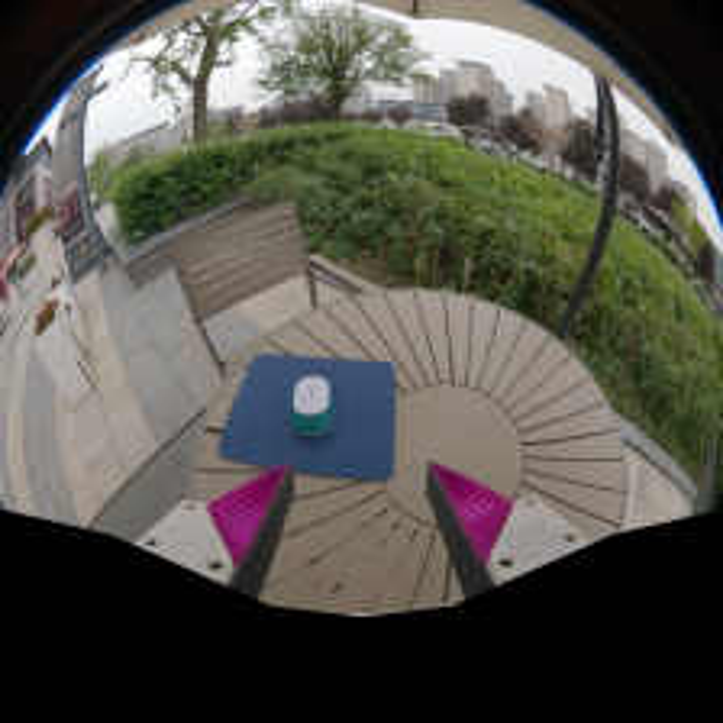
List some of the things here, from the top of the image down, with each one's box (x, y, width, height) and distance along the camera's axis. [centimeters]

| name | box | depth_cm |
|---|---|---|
| brown wooden chair | [171, 200, 197, 174] | 82.9 |
| blue mouse pad | [219, 355, 175, 126] | 38.6 |
| white and teal mouse | [290, 378, 42, 58] | 37.7 |

